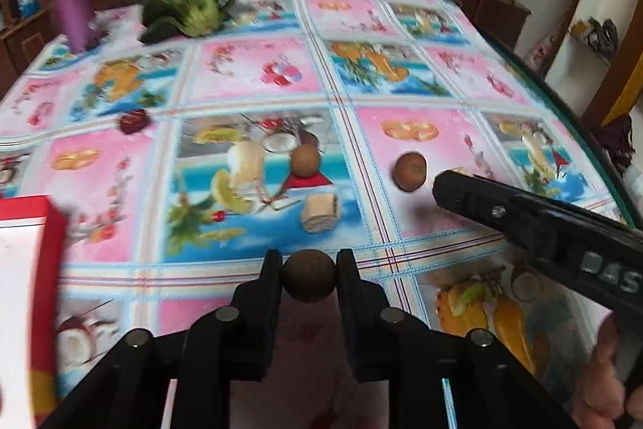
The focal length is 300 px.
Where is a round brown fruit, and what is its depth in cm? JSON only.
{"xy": [309, 274], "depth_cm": 10.6}
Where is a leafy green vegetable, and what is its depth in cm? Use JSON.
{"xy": [192, 2], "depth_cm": 28.2}
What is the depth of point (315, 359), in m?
0.13
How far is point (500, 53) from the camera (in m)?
0.40
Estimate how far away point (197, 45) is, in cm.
31.3
